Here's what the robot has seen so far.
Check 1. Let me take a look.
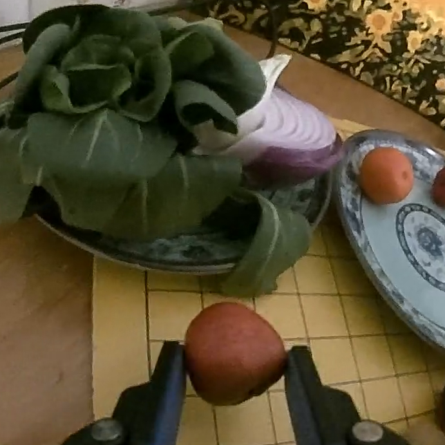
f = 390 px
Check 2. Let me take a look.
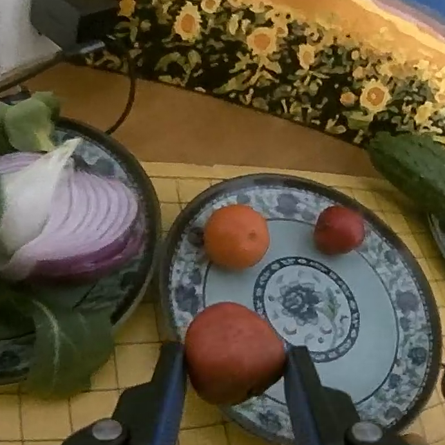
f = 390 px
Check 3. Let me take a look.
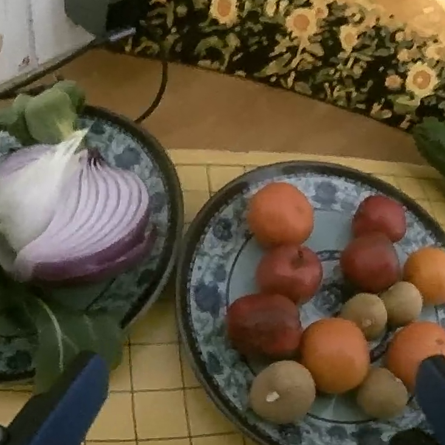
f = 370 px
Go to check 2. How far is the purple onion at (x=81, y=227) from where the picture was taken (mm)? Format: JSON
{"value_mm": 152}
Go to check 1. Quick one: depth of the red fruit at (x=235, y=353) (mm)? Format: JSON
{"value_mm": 107}
